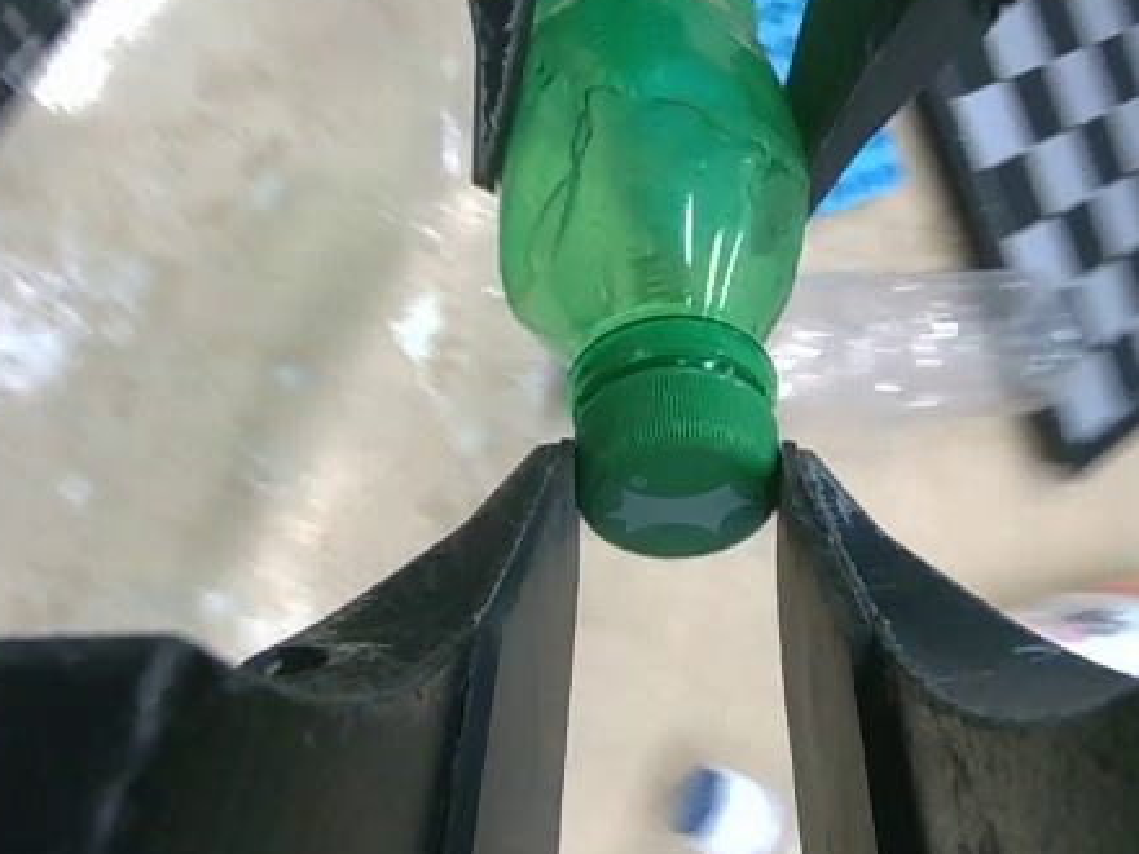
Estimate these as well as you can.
<question>Sliding the chessboard at (1129, 153) straight sideways out of the frame, which way is the shorter trip, right or left?</question>
<answer>Right</answer>
<question>Someone directly in front of the camera, looking back at it, wants to face the chessboard at (1129, 153). Should they turn left or right?</question>
<answer>Left</answer>
<question>Suppose the photo is turned upside down. Does the green bottle at (653, 179) end up nearer the bottom than the green cap at (676, 423)?</question>
<answer>Yes</answer>
